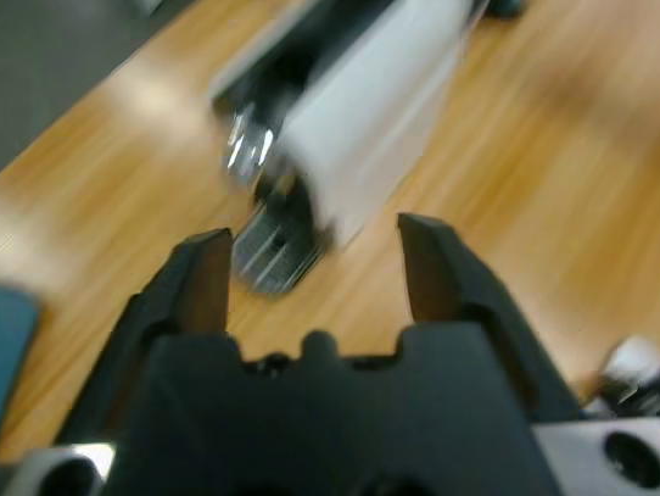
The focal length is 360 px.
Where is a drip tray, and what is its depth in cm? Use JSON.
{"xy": [277, 246], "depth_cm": 38.3}
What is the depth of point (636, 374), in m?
0.33
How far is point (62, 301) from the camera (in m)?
0.41
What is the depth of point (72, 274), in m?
0.41
